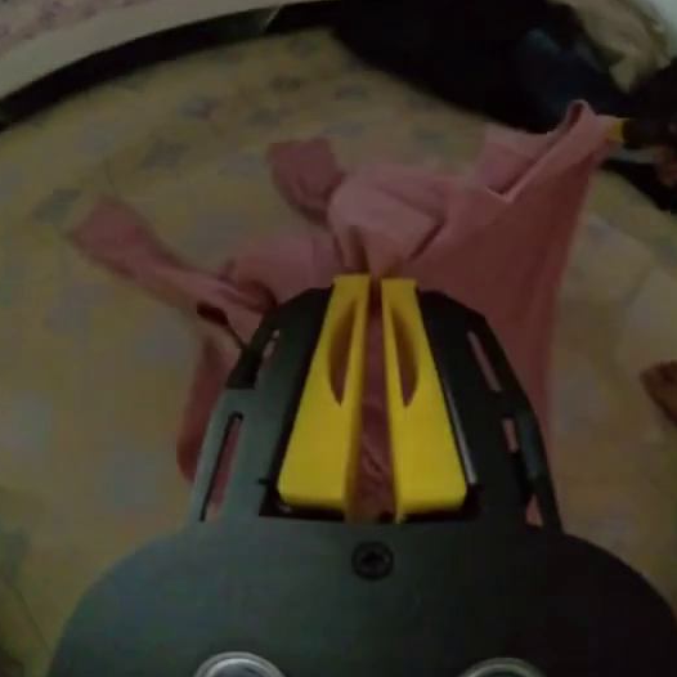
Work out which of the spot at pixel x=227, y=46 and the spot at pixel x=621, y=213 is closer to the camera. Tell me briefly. The spot at pixel x=621, y=213, it seems.
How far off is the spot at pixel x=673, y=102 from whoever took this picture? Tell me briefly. About 45.3 cm from the camera.
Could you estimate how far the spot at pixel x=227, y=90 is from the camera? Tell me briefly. Close to 60.9 cm.
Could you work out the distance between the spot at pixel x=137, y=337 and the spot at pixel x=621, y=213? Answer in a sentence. My estimate is 78.2 cm.
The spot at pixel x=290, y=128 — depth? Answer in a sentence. The depth is 56.9 cm.
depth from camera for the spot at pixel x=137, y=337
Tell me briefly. Looks like 37.6 cm.
